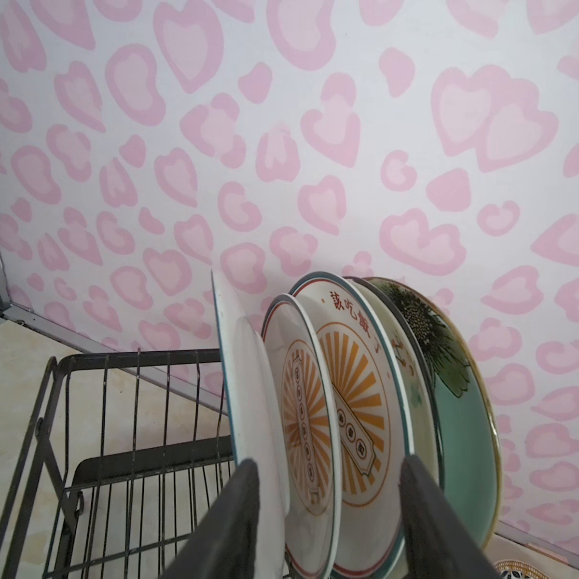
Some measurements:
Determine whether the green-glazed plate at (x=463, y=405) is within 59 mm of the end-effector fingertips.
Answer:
nope
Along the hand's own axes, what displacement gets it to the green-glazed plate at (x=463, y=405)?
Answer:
75 mm to the right, 46 mm down, 73 mm forward
